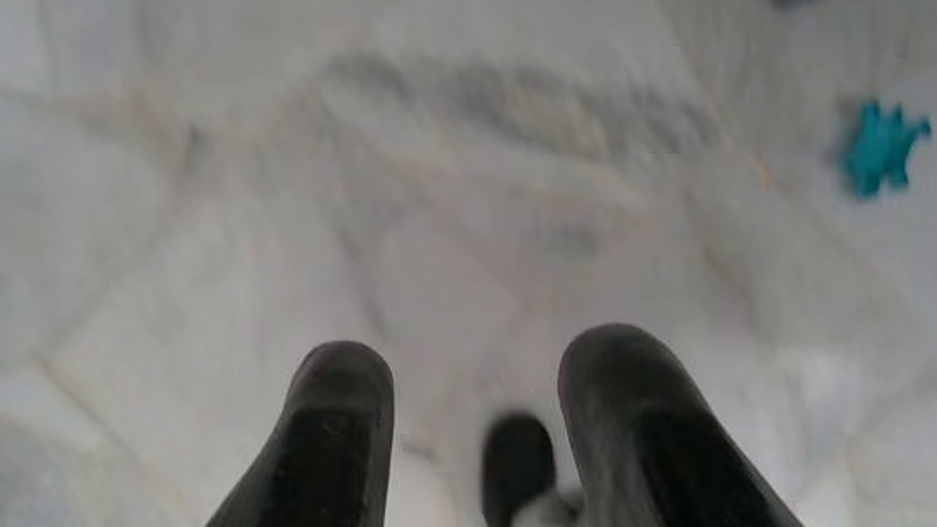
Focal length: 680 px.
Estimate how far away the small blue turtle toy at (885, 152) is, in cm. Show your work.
Real size ~ 8.9 cm
Edges: (871, 198), (901, 107)
Size in the image = sqrt((901 - 871)**2 + (198 - 107)**2) = 96 px
Depth = focal length * real size / size in the image = 680 * 8.9 / 96 = 63.0 cm
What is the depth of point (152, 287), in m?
0.664
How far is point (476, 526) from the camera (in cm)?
64.3
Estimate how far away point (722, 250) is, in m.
0.651
